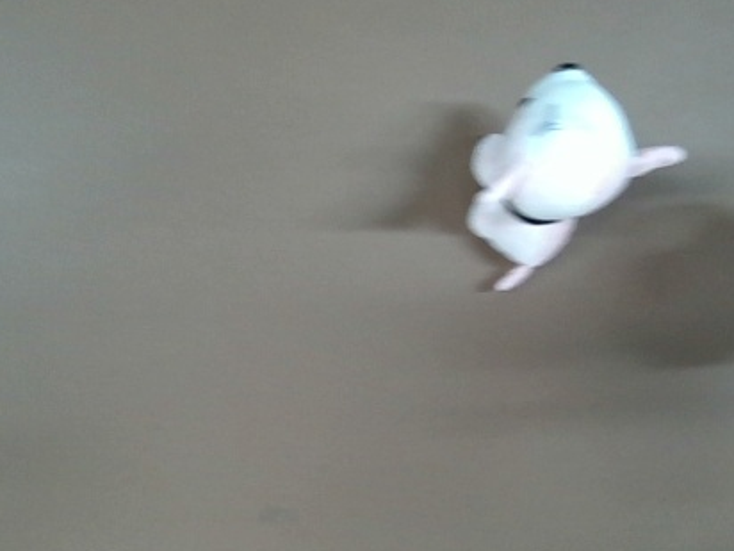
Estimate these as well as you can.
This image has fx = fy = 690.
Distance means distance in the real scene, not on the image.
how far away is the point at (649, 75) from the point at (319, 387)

440 millimeters

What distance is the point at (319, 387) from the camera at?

649 millimeters

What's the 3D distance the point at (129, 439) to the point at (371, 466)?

228 millimeters

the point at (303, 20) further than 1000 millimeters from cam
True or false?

false

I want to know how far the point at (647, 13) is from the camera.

681 millimeters

